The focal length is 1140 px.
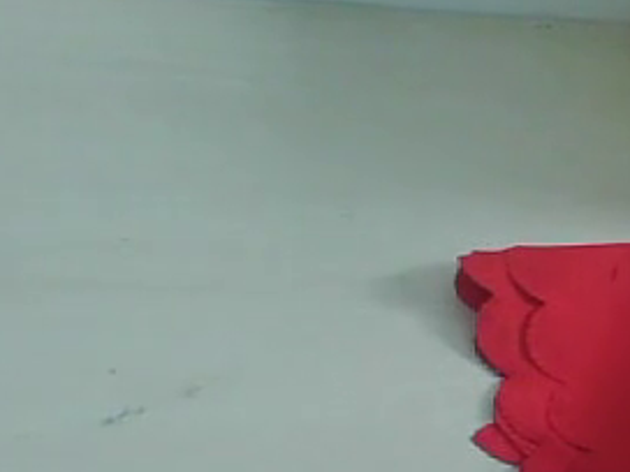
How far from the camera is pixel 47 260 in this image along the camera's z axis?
443 mm

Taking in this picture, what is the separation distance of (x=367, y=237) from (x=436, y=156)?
0.263 ft

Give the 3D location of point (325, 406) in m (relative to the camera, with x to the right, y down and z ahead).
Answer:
(0.004, 0.058, 0.384)

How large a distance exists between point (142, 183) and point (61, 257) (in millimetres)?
62

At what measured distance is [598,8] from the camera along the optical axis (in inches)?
26.54

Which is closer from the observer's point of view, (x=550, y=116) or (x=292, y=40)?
(x=550, y=116)

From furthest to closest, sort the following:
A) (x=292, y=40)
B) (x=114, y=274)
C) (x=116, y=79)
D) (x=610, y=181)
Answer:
(x=292, y=40), (x=116, y=79), (x=610, y=181), (x=114, y=274)

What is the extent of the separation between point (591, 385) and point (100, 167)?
0.233 m

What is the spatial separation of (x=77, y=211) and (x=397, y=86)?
0.636 feet

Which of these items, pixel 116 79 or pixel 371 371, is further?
pixel 116 79

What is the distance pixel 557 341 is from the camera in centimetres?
41.1

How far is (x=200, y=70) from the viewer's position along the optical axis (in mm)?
587

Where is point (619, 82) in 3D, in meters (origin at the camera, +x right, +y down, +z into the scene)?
(0.166, -0.084, 0.616)

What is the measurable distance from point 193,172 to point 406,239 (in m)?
0.100

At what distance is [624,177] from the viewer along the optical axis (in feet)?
1.741

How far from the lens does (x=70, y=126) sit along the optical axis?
0.530 meters

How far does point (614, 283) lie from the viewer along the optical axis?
1.430 ft

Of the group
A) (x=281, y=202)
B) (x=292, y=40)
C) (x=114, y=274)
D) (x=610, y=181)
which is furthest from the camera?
(x=292, y=40)

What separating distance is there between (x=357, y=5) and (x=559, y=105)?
148mm

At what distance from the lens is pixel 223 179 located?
502 mm

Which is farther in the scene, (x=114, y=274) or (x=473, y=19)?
(x=473, y=19)

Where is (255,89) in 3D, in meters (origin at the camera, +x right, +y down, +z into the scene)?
(-0.029, -0.073, 0.575)

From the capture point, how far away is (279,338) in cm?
41.3
